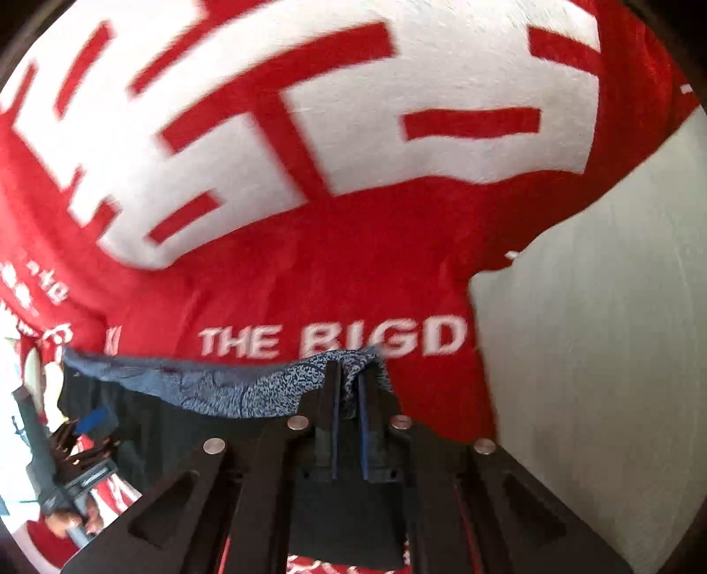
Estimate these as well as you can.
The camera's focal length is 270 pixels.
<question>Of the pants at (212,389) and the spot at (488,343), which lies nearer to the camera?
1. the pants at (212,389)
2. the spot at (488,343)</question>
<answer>2. the spot at (488,343)</answer>
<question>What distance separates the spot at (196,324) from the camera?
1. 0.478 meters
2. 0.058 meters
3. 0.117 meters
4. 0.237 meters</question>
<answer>4. 0.237 meters</answer>
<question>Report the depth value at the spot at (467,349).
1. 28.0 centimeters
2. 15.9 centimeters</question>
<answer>2. 15.9 centimeters</answer>
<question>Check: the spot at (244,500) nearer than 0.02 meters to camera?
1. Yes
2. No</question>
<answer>2. No</answer>
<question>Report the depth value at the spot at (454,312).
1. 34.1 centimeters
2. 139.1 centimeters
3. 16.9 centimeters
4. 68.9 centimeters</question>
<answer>3. 16.9 centimeters</answer>
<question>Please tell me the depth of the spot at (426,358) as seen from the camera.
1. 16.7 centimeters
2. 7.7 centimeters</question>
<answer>1. 16.7 centimeters</answer>
